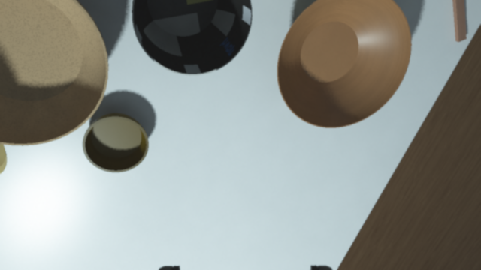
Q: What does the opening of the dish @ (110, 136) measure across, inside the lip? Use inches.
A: 2.1 inches
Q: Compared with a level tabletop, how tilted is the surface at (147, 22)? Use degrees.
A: 72 degrees
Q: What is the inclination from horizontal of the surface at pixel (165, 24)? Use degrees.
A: 0 degrees
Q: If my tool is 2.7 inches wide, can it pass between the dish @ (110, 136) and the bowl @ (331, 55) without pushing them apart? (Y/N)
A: Y
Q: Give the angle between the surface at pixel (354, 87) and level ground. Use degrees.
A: 41 degrees
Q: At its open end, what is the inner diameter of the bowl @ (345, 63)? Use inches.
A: 4.9 inches
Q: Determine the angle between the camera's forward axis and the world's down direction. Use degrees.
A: 30 degrees
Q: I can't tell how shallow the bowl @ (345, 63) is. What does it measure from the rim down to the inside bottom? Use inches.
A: 1.3 inches
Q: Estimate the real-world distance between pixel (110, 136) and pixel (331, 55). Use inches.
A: 8.6 inches
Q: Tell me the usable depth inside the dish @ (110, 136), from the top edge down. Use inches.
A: 0.7 inches
